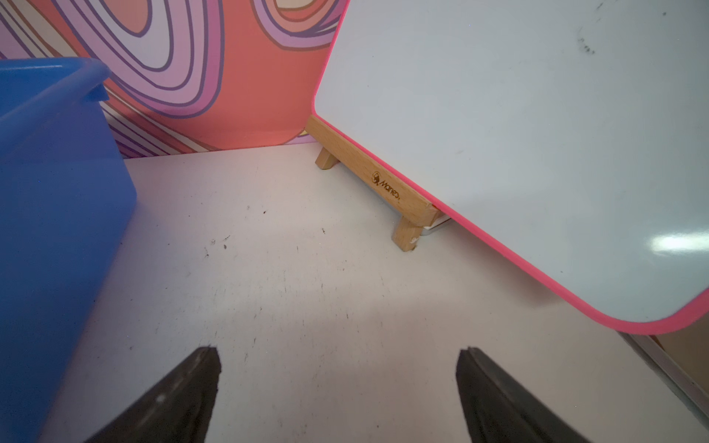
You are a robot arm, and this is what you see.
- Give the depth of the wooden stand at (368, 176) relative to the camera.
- 0.245 m
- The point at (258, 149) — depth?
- 0.372 m
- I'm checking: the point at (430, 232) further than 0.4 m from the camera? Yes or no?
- no
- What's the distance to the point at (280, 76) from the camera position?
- 0.368 m
